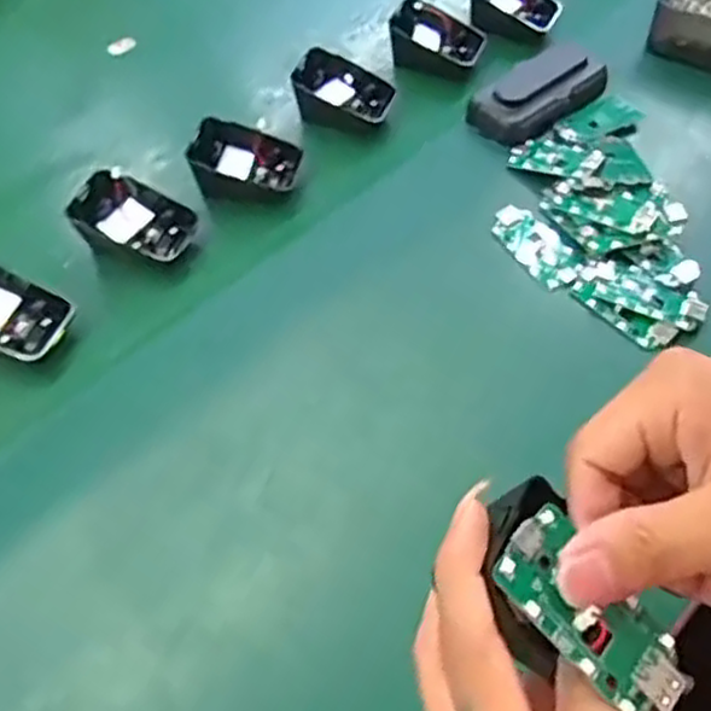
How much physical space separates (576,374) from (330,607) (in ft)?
0.594

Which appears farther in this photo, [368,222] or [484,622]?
[368,222]

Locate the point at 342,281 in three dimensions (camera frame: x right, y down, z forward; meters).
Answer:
(-0.008, -0.046, 0.517)

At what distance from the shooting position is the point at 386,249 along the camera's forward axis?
1.745 feet

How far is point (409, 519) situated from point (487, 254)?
0.169 meters

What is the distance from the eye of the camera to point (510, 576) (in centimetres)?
25.6

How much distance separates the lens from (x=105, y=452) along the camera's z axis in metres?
0.467

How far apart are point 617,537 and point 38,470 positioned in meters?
0.332

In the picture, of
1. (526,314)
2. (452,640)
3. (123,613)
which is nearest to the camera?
(452,640)

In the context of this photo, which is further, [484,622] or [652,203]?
[652,203]

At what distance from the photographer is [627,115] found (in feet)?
1.830

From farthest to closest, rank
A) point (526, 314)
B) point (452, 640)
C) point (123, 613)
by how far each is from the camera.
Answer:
point (526, 314)
point (123, 613)
point (452, 640)

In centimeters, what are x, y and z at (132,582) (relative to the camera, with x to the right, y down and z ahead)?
(-10.0, 10.1, 41.4)

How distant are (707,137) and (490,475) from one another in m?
0.303

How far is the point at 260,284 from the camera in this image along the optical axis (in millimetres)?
516

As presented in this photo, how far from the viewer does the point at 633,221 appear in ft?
1.599

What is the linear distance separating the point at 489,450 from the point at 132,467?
0.611ft

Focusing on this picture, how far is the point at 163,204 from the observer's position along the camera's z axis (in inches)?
20.78

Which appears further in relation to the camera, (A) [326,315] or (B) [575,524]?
(A) [326,315]

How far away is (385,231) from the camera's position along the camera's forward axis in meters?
0.540

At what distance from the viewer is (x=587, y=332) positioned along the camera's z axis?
482mm

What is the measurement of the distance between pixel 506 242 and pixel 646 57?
8.65 inches

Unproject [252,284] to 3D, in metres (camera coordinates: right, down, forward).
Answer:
(-0.061, -0.044, 0.516)
